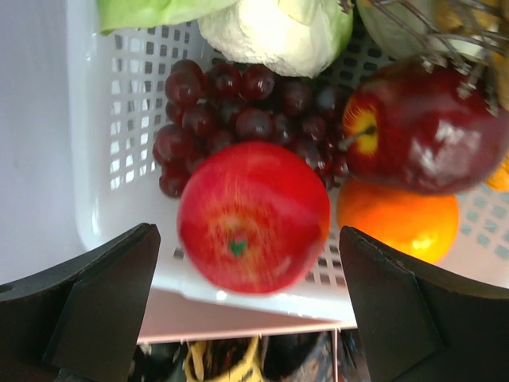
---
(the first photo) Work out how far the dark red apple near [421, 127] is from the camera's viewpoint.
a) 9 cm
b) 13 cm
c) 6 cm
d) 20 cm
b
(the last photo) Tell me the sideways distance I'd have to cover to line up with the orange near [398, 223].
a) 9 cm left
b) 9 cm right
b
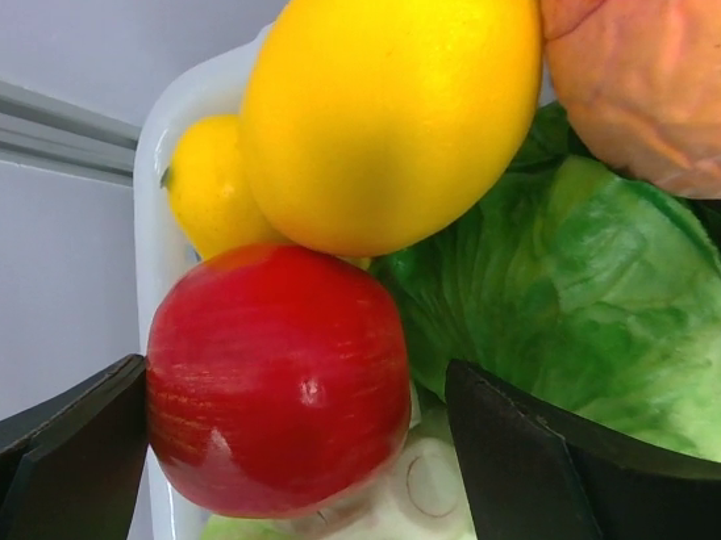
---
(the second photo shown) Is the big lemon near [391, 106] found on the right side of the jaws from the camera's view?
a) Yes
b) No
a
